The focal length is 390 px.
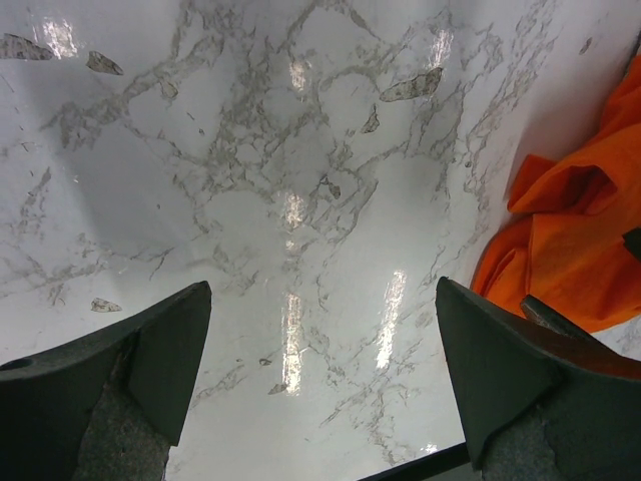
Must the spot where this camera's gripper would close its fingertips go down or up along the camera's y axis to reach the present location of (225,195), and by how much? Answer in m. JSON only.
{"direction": "up", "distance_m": 0.036}

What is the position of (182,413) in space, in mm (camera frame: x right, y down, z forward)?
(-44, 53, 120)

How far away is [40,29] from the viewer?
4.13 inches

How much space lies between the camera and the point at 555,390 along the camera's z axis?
0.236 ft

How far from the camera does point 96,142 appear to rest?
0.123 metres

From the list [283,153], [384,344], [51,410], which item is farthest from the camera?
[384,344]

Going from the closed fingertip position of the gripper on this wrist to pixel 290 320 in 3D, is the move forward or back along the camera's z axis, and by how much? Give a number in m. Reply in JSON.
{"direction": "forward", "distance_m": 0.045}

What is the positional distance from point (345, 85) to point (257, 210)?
58 mm

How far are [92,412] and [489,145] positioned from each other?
17.7cm

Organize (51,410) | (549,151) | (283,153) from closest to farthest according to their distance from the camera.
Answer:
1. (51,410)
2. (283,153)
3. (549,151)

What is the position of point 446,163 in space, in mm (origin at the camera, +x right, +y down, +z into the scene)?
(54, -35, 177)

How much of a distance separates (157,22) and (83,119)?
1.46 inches

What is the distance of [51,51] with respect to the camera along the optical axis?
108 mm

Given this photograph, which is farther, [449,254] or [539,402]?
[449,254]

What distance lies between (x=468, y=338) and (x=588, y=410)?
0.052 metres

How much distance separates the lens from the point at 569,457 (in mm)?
69

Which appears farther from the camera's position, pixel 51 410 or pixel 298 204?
pixel 298 204

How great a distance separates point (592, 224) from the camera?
19.6 cm

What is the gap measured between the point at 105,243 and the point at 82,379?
3.24 inches

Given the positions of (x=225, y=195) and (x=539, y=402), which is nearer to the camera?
(x=539, y=402)

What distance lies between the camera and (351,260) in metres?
0.187

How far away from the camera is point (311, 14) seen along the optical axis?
12.6cm

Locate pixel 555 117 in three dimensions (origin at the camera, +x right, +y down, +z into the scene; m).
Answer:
(0.109, -0.059, 0.185)

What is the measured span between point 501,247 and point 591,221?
44 mm

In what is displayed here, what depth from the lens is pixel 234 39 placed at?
0.401 ft

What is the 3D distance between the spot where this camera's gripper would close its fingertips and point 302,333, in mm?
60

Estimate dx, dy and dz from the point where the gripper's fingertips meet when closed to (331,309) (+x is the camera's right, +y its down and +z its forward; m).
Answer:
(0.004, 0.015, 0.050)
